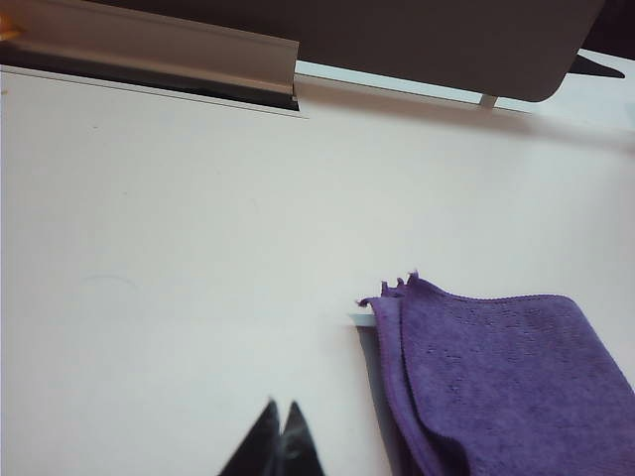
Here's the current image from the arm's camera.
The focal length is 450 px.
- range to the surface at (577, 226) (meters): 0.454
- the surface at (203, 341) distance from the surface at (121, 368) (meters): 0.042
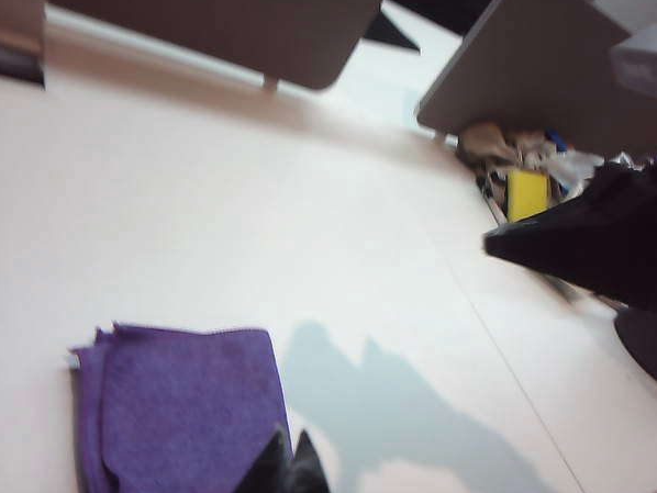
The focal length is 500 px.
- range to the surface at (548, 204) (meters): 0.936
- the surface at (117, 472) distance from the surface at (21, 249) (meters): 0.206
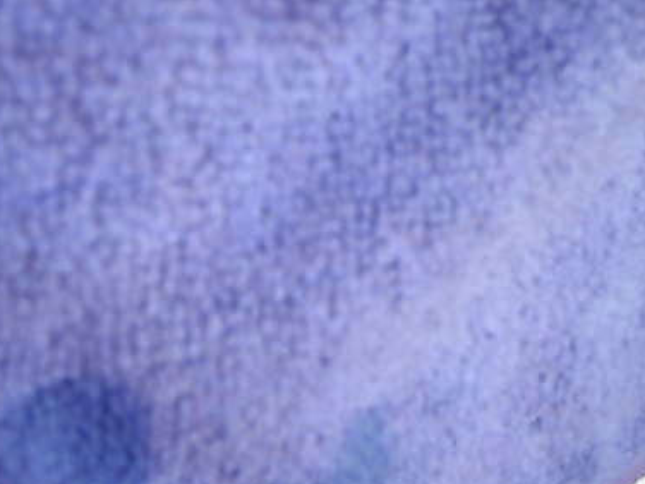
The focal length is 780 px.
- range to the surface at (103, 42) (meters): 0.068
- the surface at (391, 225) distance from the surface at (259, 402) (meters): 0.026
